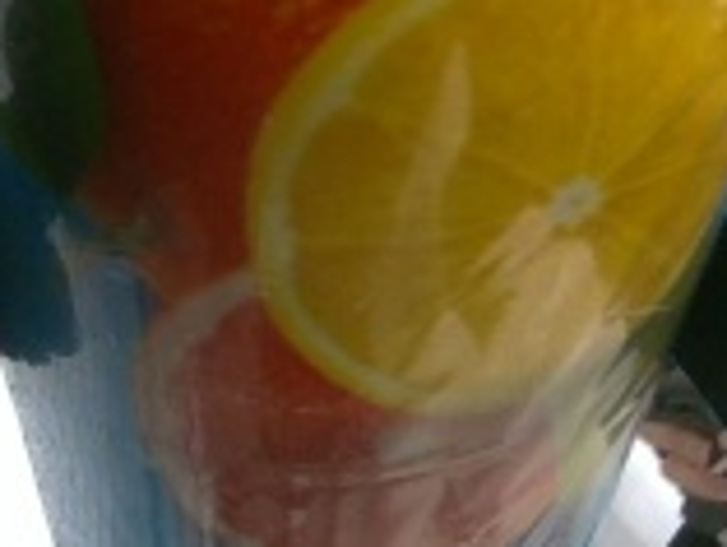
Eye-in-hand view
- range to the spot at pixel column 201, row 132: 2 in
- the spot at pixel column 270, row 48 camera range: 2 in
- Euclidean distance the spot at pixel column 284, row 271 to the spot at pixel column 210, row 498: 1 in
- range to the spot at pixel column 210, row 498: 3 in
